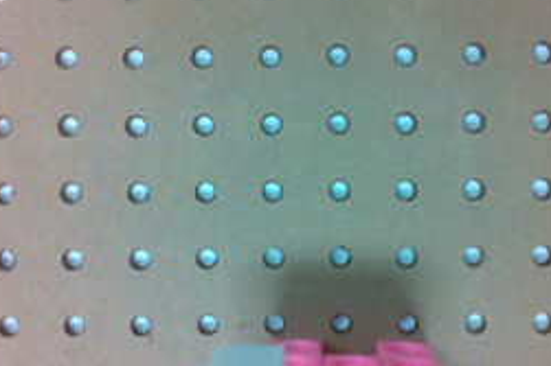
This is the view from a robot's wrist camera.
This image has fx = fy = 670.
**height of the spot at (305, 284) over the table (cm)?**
Approximately 0.0 cm

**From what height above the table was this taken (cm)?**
Approximately 25.3 cm

